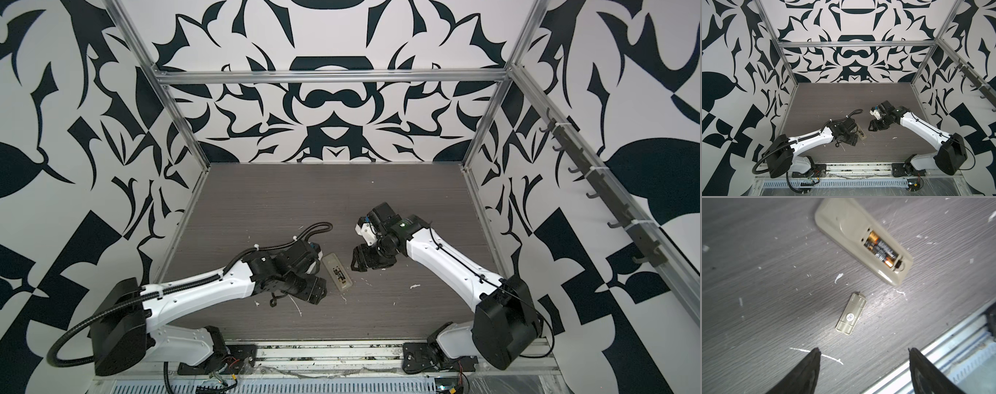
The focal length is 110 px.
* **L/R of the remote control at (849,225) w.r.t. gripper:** left
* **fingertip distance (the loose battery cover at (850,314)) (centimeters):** 7.1
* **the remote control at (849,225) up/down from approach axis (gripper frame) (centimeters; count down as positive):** -9.5
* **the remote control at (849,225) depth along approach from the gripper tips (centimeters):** 8.1
